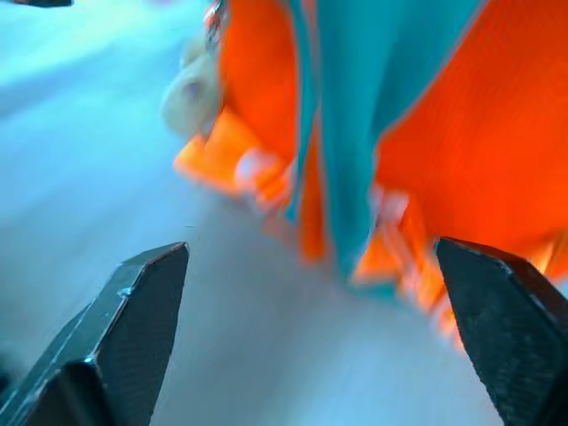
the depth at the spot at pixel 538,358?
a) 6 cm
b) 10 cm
a)
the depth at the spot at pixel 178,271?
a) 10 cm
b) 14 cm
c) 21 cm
a)
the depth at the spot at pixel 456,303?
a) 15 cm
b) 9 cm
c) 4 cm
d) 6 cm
b)
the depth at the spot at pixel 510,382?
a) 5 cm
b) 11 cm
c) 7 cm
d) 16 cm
c)
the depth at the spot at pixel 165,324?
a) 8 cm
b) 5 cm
a)
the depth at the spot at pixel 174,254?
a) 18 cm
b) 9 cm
b)
